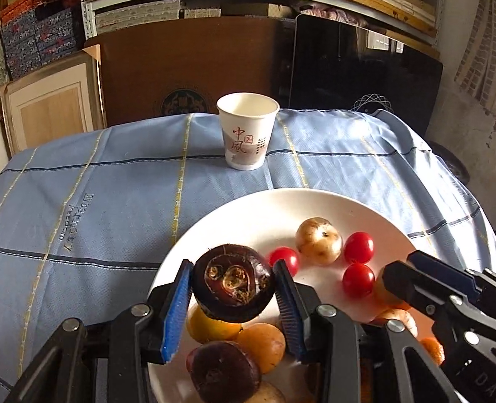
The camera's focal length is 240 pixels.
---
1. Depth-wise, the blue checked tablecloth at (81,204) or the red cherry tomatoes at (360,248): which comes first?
The red cherry tomatoes
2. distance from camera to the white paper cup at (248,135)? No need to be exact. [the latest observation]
10 in
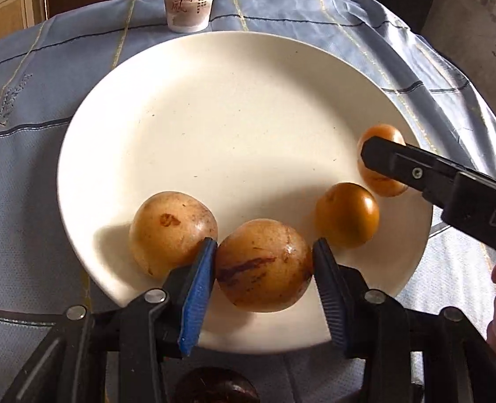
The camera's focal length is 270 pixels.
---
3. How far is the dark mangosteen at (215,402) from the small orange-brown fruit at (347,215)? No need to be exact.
5 in
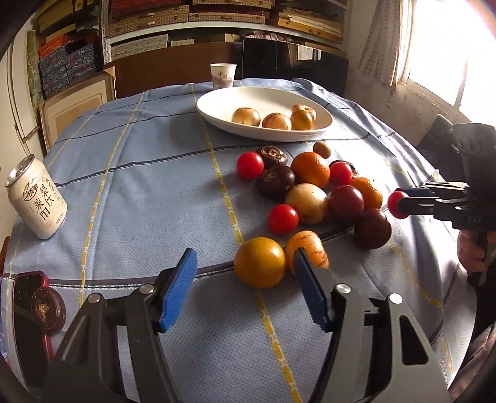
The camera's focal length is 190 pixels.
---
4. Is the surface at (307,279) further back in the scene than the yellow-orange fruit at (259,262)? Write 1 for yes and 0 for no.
0
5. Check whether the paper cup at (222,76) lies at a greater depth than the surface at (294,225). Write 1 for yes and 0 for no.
1
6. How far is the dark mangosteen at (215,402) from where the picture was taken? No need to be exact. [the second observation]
4 in
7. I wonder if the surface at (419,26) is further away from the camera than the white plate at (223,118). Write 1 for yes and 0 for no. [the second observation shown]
1
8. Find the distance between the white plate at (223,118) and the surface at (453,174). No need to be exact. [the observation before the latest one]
7 in
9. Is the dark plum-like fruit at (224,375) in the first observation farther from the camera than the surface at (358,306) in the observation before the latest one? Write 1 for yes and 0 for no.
1
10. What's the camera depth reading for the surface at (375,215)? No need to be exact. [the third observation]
6 in
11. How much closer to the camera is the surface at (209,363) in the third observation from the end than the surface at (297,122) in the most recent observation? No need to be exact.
7 in
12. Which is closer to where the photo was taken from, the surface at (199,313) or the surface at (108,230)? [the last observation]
The surface at (199,313)
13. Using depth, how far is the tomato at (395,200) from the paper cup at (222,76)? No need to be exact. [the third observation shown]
19 in
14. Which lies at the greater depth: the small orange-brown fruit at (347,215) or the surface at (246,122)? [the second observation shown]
The surface at (246,122)
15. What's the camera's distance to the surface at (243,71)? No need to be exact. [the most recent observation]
42 in
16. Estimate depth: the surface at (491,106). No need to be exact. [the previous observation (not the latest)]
35 in
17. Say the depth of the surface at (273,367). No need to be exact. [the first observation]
5 in
